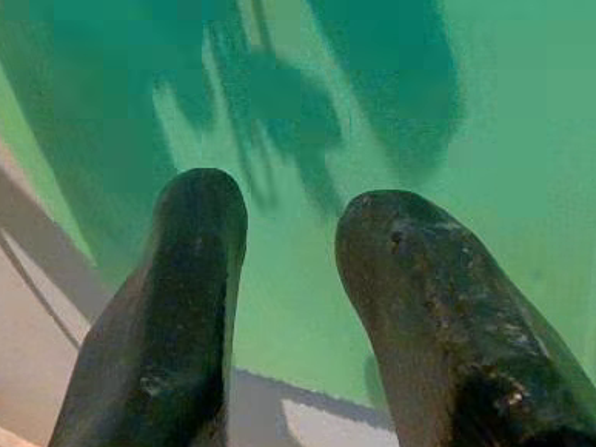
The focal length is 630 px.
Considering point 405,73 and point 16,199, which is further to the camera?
point 16,199

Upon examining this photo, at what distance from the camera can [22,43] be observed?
0.182 m

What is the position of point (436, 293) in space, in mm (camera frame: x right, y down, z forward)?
(15, 8, 71)

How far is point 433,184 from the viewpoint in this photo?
0.149 meters

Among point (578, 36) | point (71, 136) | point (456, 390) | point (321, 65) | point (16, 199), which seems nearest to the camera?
point (456, 390)

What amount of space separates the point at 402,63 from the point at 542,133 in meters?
0.031

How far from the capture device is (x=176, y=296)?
0.066 meters

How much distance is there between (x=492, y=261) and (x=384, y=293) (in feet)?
0.048

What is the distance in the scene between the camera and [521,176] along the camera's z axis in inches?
5.41

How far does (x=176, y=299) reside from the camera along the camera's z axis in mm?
65

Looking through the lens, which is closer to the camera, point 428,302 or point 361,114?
point 428,302

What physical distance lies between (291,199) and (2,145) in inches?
5.46

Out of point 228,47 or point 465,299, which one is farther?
point 228,47

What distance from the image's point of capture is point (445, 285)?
71 millimetres

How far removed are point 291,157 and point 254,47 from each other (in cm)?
3.4

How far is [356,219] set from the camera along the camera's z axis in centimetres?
11.0

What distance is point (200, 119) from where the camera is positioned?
0.553ft

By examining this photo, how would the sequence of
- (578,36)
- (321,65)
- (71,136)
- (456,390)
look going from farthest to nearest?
(71,136) > (321,65) > (578,36) > (456,390)

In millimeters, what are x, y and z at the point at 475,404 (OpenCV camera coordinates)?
(17, 18, 63)

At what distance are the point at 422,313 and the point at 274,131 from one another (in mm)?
96

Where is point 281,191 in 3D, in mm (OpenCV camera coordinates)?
(-5, -9, 176)

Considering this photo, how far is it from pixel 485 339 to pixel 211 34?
10.4 centimetres

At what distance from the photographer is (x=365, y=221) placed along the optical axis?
0.338 feet
